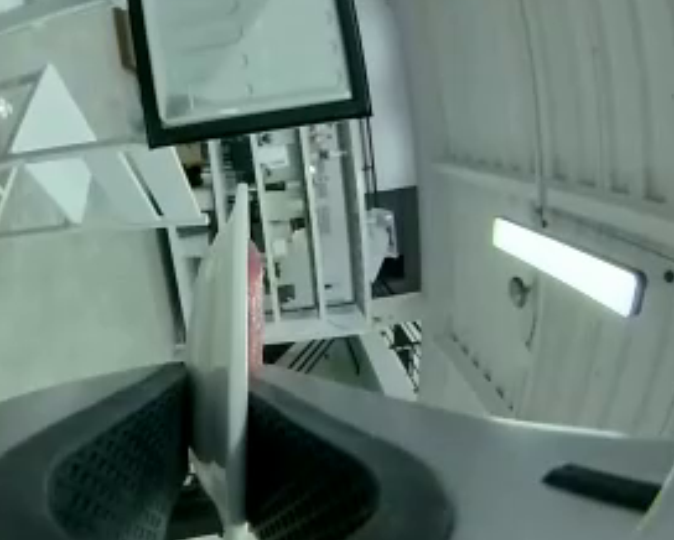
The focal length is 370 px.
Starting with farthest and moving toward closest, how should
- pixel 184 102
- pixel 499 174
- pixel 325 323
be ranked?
1. pixel 325 323
2. pixel 499 174
3. pixel 184 102

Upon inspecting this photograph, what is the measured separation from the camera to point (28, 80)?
2.543 feet

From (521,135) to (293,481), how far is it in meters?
3.082

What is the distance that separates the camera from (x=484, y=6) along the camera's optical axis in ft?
8.373

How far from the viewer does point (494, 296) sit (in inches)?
135.76

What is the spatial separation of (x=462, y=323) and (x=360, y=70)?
12.384 ft

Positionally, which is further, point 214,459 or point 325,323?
point 325,323

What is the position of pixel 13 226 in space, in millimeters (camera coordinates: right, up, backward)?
(-1221, 111, -1093)

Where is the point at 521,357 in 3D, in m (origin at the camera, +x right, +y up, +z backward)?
(1.479, -0.721, -3.148)

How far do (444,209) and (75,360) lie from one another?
3603 mm

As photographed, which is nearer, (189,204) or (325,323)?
(189,204)

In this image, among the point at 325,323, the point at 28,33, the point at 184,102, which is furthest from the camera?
the point at 325,323

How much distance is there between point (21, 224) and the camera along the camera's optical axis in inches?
45.02

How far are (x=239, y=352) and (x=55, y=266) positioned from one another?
1.858 metres

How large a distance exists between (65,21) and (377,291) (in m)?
4.024

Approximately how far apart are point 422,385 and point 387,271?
1.473m

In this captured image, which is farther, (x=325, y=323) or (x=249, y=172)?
(x=325, y=323)

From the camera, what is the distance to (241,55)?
2.100ft

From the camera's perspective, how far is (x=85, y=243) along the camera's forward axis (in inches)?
69.23

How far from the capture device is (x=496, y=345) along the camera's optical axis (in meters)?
3.519

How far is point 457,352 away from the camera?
13.627ft

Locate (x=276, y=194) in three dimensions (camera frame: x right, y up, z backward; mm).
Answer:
(-511, 652, -3248)

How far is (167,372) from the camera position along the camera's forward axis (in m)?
0.100
